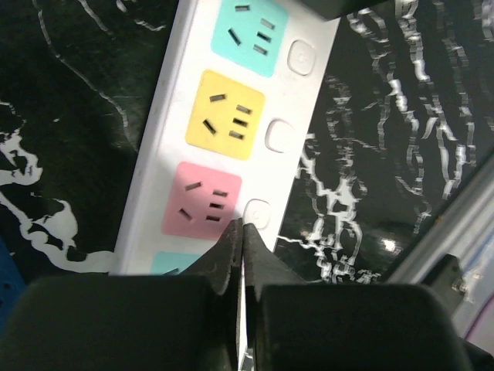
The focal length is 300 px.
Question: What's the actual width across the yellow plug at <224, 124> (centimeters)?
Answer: Just about 3.3cm.

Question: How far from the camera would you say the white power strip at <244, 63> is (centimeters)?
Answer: Close to 14.0cm.

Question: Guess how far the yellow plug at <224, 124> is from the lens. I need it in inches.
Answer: It's 5.6in away.

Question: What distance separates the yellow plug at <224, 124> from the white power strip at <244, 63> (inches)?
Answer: I get 1.2in.

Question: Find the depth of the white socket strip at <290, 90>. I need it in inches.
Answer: Approximately 6.1in.

